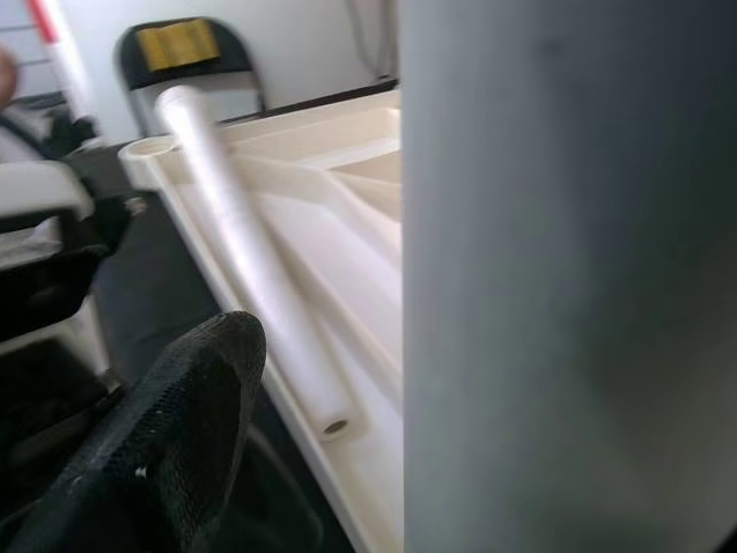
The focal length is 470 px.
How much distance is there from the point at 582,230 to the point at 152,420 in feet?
0.194

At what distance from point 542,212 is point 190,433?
0.055m

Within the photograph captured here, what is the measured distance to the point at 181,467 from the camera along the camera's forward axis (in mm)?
63

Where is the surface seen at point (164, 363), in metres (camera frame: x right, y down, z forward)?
(-0.034, 0.014, 0.078)

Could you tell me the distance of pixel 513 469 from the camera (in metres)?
0.065

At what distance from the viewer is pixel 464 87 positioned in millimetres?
45

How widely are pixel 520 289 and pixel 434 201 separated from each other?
1.3 centimetres

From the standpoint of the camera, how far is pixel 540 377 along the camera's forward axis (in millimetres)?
56

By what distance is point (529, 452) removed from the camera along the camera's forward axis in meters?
0.063

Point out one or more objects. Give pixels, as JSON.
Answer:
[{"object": "dark chair", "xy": [184, 46]}]

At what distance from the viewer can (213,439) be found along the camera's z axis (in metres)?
0.069

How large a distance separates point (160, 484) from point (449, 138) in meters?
0.055

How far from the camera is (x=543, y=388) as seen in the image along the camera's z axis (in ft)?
0.187

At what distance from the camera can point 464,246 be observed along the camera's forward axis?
0.052 metres

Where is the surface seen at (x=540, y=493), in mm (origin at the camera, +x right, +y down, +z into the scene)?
(23, 29, 64)

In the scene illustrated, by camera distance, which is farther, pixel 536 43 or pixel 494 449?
pixel 494 449

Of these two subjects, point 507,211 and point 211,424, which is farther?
point 211,424
